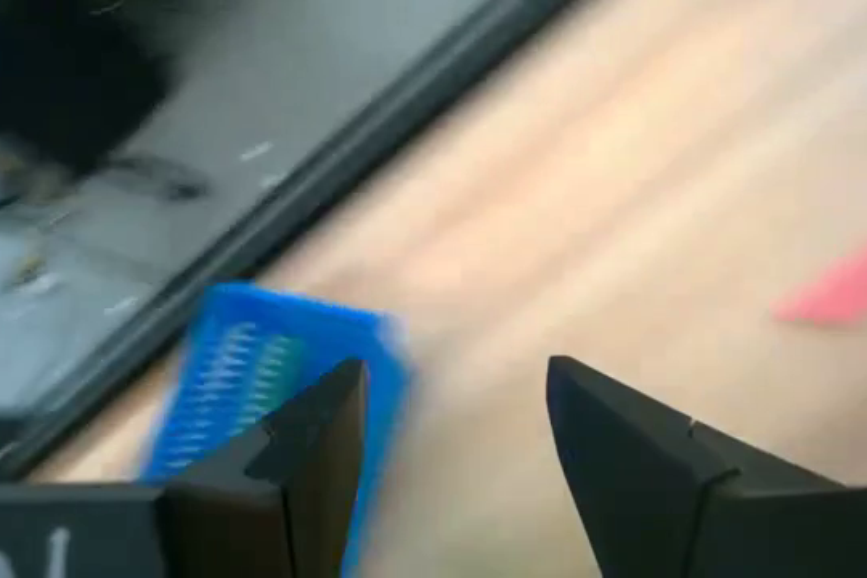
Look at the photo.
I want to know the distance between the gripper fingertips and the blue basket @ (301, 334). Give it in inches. 8.1
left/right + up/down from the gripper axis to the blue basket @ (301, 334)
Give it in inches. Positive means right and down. [-3.0, 2.7]
